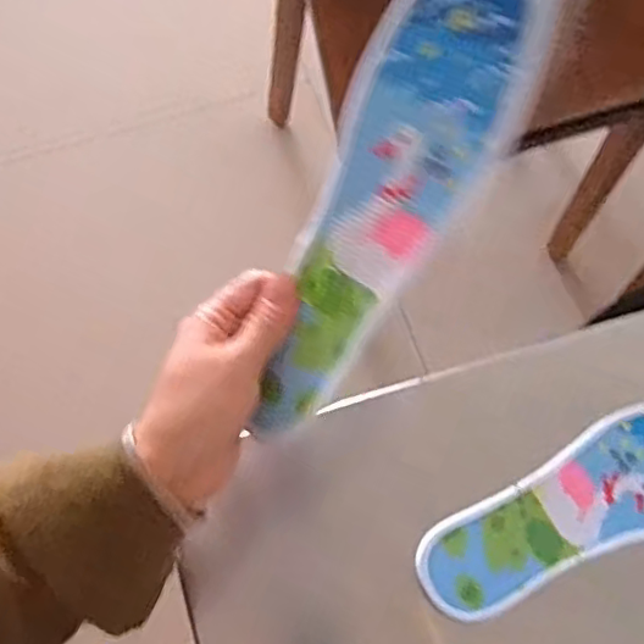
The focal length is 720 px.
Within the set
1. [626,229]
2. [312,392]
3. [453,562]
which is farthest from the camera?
[626,229]

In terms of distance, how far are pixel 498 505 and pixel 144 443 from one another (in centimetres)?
23.9

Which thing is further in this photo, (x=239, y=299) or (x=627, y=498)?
(x=627, y=498)

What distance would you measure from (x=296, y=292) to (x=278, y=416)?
0.06 m

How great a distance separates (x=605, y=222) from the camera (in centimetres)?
110.0

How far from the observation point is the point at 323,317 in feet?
1.12

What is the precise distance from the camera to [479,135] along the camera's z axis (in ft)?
1.00

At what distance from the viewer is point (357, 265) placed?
13.14 inches

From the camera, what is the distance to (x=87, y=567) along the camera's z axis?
0.31 metres

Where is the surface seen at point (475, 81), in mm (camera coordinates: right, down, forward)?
(62, -97, 307)

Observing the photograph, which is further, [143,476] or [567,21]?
[567,21]

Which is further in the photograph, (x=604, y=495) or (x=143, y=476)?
(x=604, y=495)

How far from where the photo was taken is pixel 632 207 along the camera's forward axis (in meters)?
1.05

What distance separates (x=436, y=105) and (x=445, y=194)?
0.04m

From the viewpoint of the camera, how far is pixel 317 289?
34.2 centimetres

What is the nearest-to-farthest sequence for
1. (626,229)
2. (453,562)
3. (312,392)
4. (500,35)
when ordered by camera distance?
(500,35), (312,392), (453,562), (626,229)

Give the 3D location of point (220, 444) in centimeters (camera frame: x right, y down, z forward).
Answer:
(-4.7, 5.6, 32.5)

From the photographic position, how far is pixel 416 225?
1.052ft

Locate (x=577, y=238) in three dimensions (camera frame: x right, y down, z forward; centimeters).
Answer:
(39.7, -12.8, 116.2)

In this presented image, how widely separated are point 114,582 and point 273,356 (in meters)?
0.13

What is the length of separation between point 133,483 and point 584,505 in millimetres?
289

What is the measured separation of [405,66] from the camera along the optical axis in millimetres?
325

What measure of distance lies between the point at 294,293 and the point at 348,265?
0.03 meters
